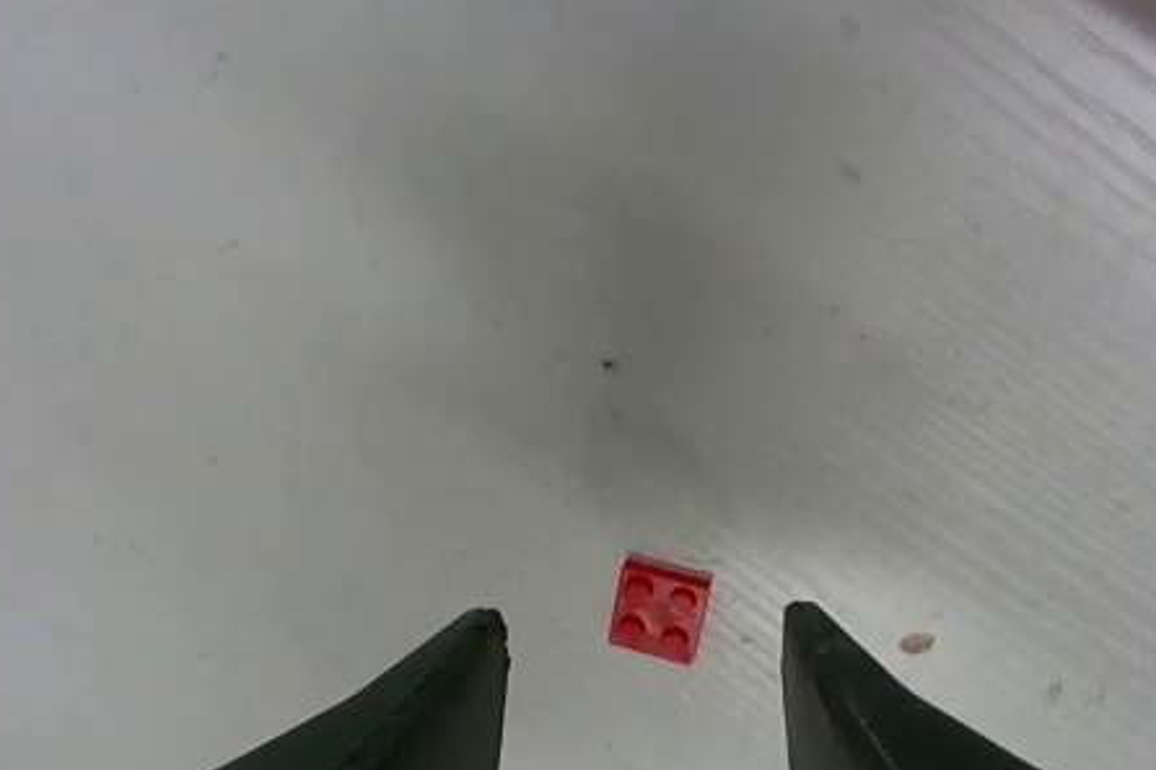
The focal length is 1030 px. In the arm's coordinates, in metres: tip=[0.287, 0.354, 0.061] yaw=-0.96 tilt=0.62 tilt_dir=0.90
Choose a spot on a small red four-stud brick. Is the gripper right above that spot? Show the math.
Small red four-stud brick: at (662, 610)
Where the gripper would land: (686, 555)
Offset right in the image ≈ -0.005 m
Offset up in the image ≈ -0.011 m
Image right, in the arm's axes = (cos(yaw), sin(yaw)) = (cos(-0.96), sin(-0.96)) = (0.574, -0.819)
Image up, in the arm's axes = (-sin(yaw), cos(yaw)) = (0.819, 0.574)
Move = offset right * image right + offset up * image up = -0.005 * (0.574, -0.819) + (-0.011) * (0.819, 0.574) = (-0.012, -0.002) m
Target = tip + move = (0.287, 0.354) + (-0.012, -0.002) = (0.275, 0.352) m
Length of the move = sqrt((-0.012)^2 + (-0.002)^2) = 0.012 m
Lined up (within 0.02 m)? 0.012 < 0.02, so yes
